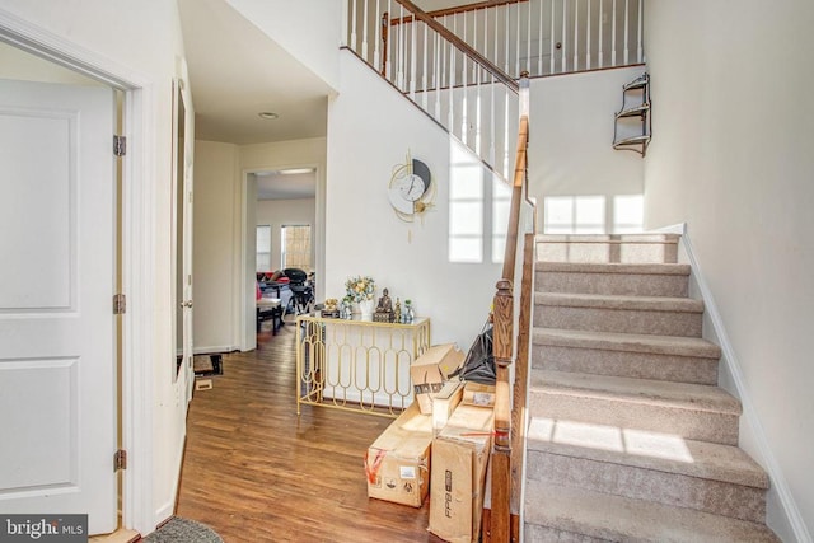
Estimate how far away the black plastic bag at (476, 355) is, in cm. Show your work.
Endpoints: (490, 324), (490, 384)
Real span ≈ 37.0 cm
Span in pixels = 384 − 324 = 60 px
Focal length ≈ 410 px
Depth = focal length × real span / span in pixels = 410 × 37.0 / 60 = 252.8 cm
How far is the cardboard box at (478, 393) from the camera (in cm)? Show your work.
Endpoints: (462, 394), (495, 394)
Real span ≈ 19.4 cm
Span in pixels = 495 − 462 = 33 px
Depth = focal length × real span / span in pixels = 410 × 19.4 / 33 = 241.0 cm
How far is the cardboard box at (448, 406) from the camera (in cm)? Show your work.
Endpoints: (463, 382), (433, 430)
Real span ≈ 31.1 cm
Span in pixels = √((463 − 433)² + (430 − 382)²) = 57 px
Depth = focal length × real span / span in pixels = 410 × 31.1 / 57 = 223.7 cm
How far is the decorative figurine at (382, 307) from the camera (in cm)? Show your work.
Endpoints: (386, 287), (382, 322)
Real span ≈ 28.8 cm
Span in pixels = √((386 − 382)² + (322 − 287)²) = 35 px
Depth = focal length × real span / span in pixels = 410 × 28.8 / 35 = 337.4 cm
